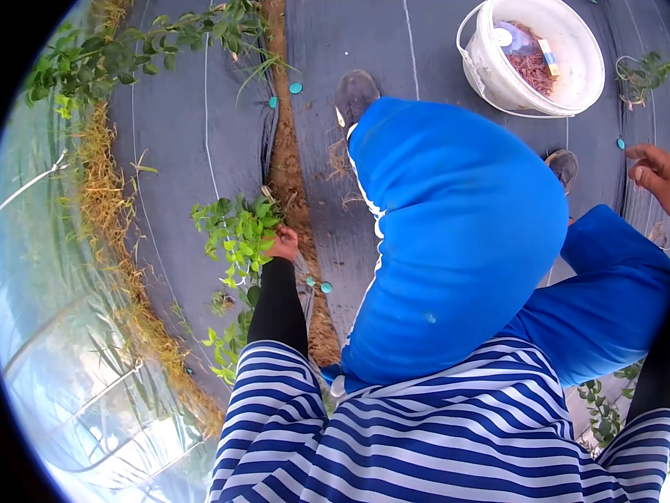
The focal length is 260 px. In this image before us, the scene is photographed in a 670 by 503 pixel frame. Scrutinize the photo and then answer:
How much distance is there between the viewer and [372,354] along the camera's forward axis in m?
0.265

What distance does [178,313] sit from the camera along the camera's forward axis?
0.900m

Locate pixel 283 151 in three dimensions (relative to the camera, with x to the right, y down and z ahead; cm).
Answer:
(-13.3, -24.7, 60.1)

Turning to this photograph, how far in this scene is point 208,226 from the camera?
1.599 ft

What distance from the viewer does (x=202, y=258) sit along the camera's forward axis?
77.1 cm

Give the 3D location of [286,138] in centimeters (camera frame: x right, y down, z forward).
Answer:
(-12.6, -27.2, 58.0)

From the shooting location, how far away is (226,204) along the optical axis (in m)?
0.502

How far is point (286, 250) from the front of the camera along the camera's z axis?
1.761 feet

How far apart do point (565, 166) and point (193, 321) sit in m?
1.284

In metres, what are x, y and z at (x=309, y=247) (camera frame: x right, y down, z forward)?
(-0.070, -0.010, 0.700)

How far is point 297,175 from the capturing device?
62.4 centimetres

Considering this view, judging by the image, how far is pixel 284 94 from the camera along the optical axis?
540 mm

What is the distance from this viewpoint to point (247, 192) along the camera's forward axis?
64.6 cm

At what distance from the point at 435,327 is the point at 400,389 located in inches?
4.86

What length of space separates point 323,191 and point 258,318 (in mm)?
340

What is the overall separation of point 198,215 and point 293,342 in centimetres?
32.3
